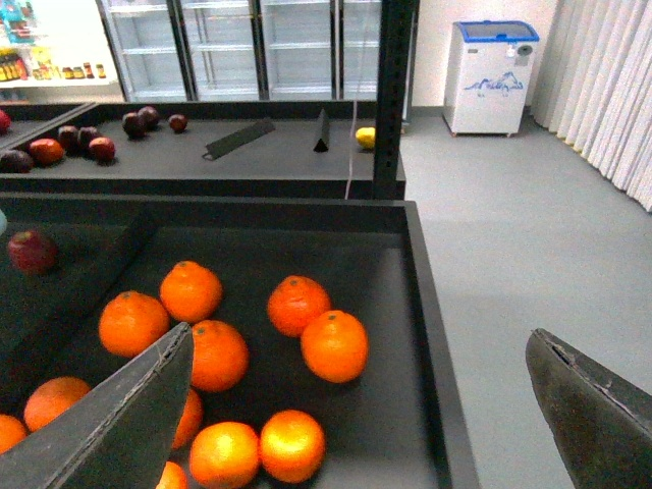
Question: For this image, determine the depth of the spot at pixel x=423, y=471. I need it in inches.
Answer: About 18.3 inches

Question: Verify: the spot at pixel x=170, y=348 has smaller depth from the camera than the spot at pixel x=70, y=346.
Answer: Yes

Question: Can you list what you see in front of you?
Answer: I see oranges and some dark red fruit in black display bins, a yellow fruit, a white freezer, glass-fronted shelves, some jars, a thin cable and my two gripper fingers.

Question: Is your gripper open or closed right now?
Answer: My gripper is open, with its two fingers spread wide apart.

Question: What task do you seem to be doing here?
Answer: I seem to be picking or sorting fruit at a store display, though I'm not holding anything yet.

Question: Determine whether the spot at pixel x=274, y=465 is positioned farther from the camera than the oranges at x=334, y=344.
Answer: No

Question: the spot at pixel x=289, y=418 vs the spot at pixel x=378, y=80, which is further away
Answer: The spot at pixel x=378, y=80

